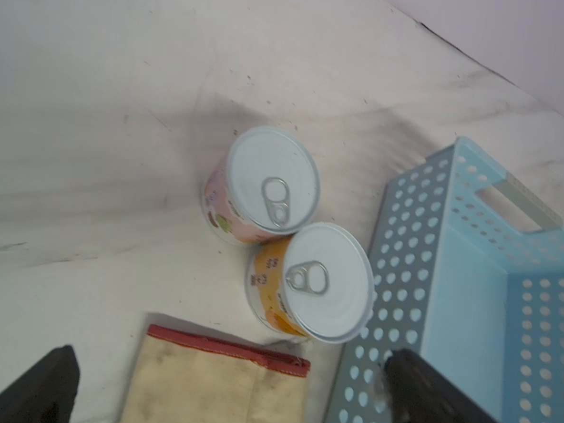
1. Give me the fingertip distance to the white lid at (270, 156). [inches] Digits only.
6.1
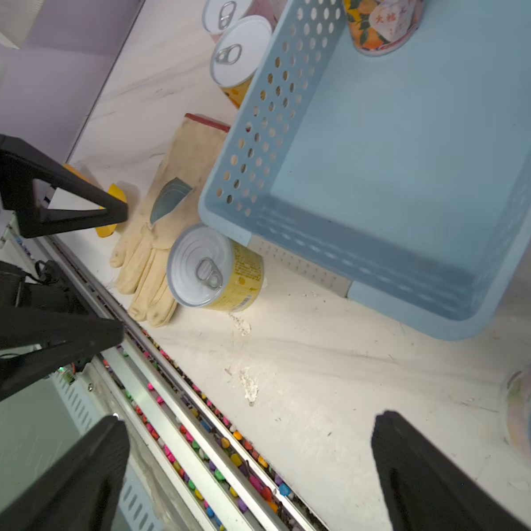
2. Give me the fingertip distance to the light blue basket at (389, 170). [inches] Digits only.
9.6
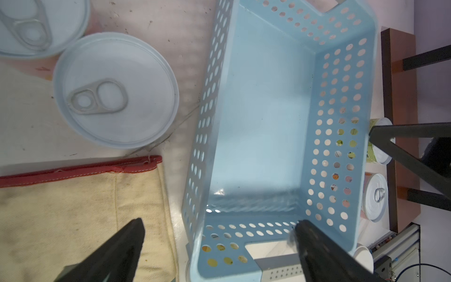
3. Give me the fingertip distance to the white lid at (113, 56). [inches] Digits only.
5.0
